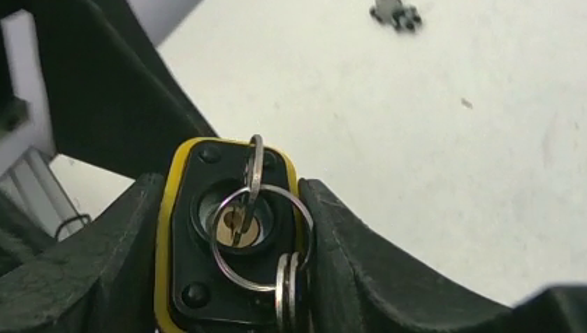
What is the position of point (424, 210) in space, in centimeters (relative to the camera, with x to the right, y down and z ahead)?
(10.7, 3.5, 51.8)

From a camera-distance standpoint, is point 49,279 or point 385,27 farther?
point 385,27

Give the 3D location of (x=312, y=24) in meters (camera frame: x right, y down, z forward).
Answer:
(0.021, -0.159, 0.672)

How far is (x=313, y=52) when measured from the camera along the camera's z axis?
652 millimetres

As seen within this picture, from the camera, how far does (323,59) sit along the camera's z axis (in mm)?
642

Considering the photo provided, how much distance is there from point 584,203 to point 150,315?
0.424 m

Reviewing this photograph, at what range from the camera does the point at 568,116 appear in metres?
0.500

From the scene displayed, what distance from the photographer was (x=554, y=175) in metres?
0.485

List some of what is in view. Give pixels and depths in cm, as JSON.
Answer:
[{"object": "yellow-and-black padlock", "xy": [196, 199], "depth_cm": 12.7}]

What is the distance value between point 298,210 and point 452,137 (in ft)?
1.428

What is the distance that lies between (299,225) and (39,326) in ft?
0.239

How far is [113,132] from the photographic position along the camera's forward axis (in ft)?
0.636

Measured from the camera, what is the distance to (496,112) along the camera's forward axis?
529 millimetres

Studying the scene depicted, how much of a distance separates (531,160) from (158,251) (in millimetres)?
433

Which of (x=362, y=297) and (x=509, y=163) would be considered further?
(x=509, y=163)

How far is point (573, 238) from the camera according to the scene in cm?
45.8

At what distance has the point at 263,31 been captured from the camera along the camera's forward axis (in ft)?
2.301

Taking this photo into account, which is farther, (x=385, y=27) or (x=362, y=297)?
(x=385, y=27)
